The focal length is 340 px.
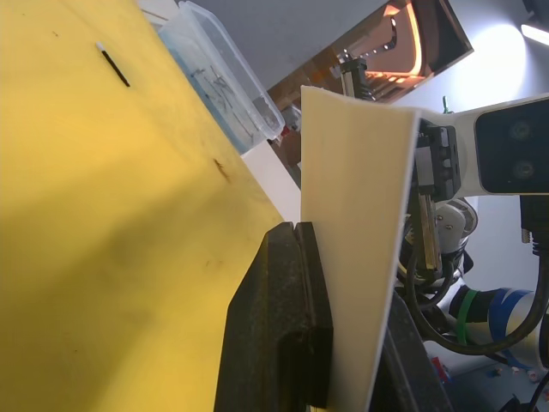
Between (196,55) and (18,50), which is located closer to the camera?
(18,50)

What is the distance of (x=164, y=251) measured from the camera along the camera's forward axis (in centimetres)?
22.5

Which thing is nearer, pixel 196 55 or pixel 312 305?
pixel 312 305

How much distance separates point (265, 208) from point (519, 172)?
30.6 centimetres

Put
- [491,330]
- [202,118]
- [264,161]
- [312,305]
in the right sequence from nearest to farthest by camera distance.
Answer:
[312,305] → [491,330] → [202,118] → [264,161]

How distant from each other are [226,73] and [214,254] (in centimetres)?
29.8

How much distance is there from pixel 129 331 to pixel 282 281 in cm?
13.6

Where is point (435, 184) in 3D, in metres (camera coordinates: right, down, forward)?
(0.087, -0.012, 0.185)

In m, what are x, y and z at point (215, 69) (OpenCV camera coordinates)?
(-0.084, -0.192, 0.472)

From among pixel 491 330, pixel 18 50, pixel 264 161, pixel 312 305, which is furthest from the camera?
pixel 264 161

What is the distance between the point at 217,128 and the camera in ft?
1.48

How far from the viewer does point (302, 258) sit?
0.235ft

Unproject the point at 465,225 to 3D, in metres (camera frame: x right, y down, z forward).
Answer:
(0.169, 0.016, 0.301)

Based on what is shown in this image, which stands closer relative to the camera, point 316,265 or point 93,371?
point 316,265

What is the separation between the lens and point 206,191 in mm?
325

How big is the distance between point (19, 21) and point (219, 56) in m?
0.28

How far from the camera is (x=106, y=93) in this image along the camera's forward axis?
0.884ft

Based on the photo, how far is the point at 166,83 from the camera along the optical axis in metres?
0.39

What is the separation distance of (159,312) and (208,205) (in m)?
0.14

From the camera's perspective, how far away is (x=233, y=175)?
408mm

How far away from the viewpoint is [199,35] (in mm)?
455

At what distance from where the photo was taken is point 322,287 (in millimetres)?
65

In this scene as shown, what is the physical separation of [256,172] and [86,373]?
0.40 m
